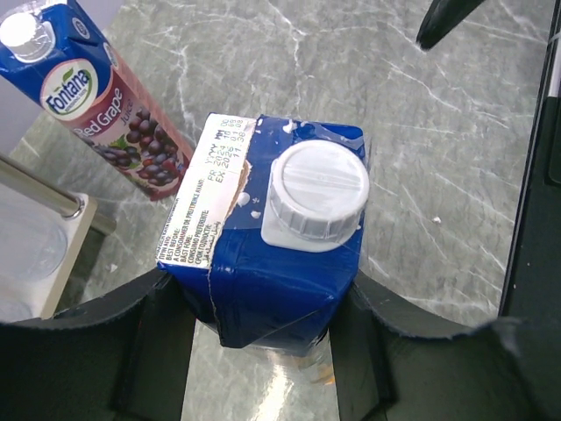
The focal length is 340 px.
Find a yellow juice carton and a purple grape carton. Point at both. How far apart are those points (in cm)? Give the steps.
Yellow juice carton: pixel (264, 254), depth ~ 9.7 cm
Purple grape carton: pixel (96, 106), depth ~ 29.4 cm
Gap across the image ~ 18.5 cm
Depth gap = 29.4 - 9.7 = 19.7 cm
Total distance = sqrt(gap across the image**2 + depth gap**2) = sqrt(18.5**2 + 19.7**2) = 27.0 cm
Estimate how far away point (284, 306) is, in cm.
9.9
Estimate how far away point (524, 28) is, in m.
0.446
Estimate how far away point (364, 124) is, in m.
0.435
